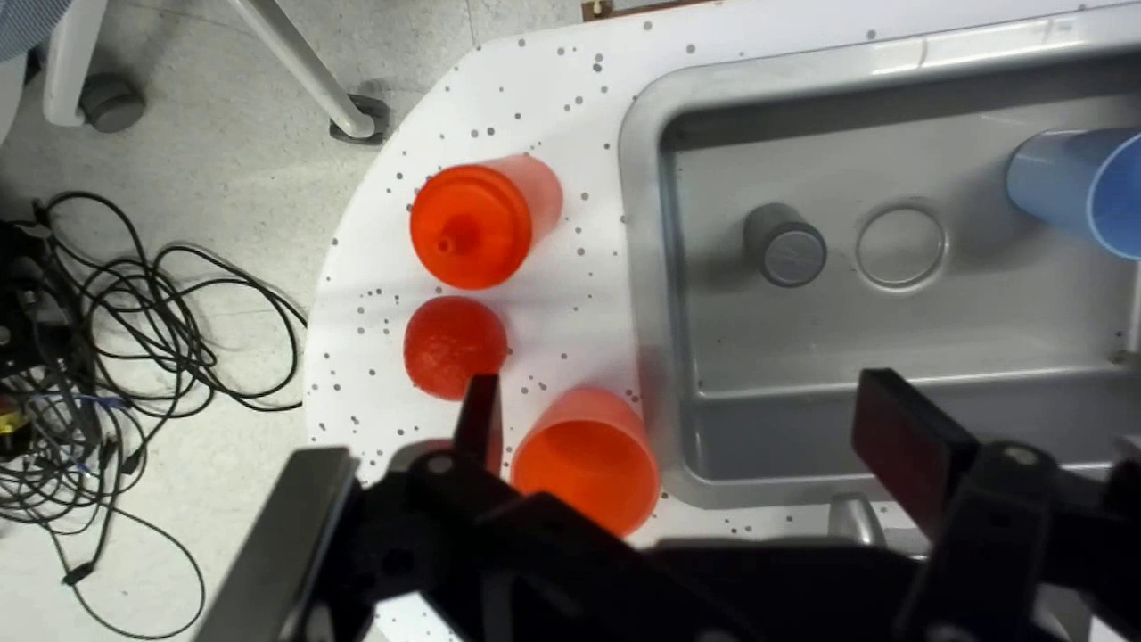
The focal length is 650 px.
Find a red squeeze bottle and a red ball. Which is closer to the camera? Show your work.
Red squeeze bottle: pixel (486, 222), depth ≈ 18.8 cm
Red ball: pixel (455, 345), depth ≈ 26.1 cm
Comparison: 18.8 < 26.1
Closer: red squeeze bottle
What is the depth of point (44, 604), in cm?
122.6
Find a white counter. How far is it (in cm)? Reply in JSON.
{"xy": [598, 117], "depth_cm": 25.1}
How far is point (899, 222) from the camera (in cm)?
31.4
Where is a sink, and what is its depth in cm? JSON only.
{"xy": [643, 267], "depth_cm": 26.6}
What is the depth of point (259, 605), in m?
0.082
